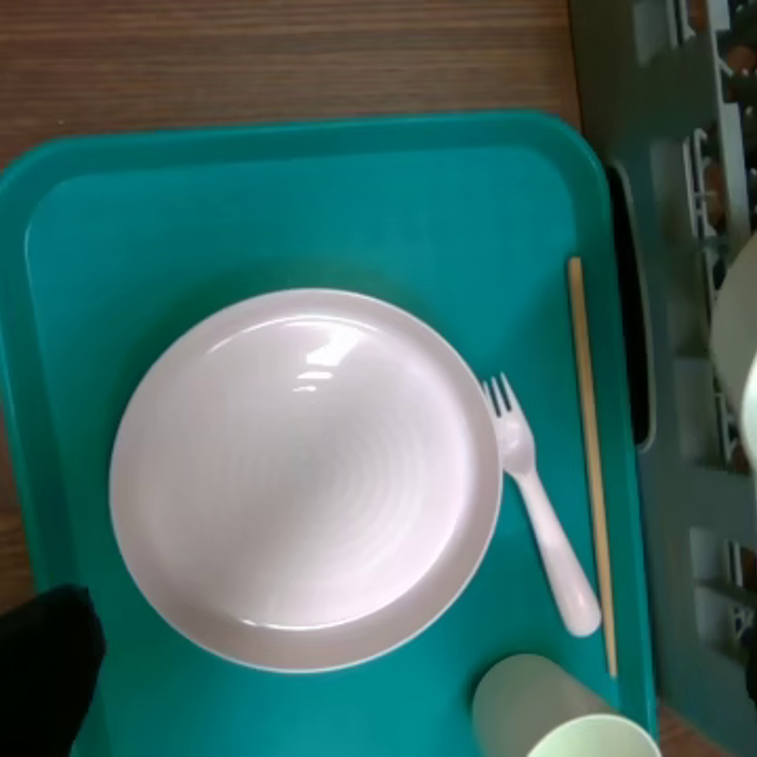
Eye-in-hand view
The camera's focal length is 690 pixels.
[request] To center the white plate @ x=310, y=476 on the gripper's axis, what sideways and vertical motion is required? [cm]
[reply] 5.8 cm to the left, 12.3 cm down.
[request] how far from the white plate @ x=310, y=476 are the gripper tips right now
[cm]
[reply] 25.6 cm.
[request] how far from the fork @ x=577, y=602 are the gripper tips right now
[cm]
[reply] 30.8 cm.
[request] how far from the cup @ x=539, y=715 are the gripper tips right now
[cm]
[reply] 25.1 cm.
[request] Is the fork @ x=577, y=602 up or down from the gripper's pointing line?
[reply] Down.
